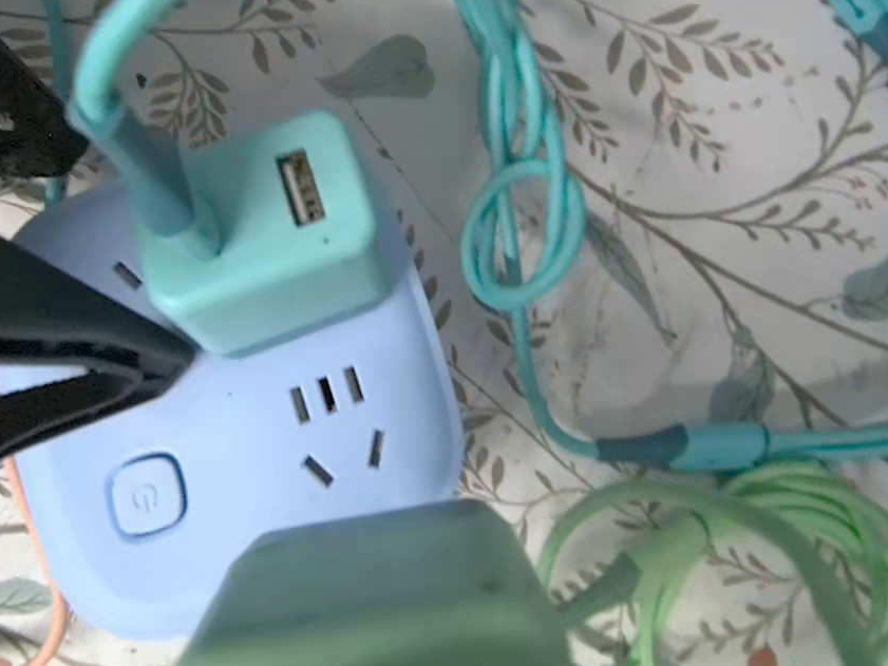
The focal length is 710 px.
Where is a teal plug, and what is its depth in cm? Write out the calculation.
Location: (294, 270)
Opposite edges: (143, 280), (372, 198)
Apparent size = sqrt((372 - 143)^2 + (280 - 198)^2) = 243 px
Actual size ≈ 4.0 cm
Distance = focal length * actual size / apparent size = 710 * 4.0 / 243 = 11.7 cm
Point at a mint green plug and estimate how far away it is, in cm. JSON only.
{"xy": [378, 640], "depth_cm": 6.8}
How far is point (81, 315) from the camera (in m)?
0.12
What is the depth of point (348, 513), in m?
0.16
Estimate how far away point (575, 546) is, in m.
0.18
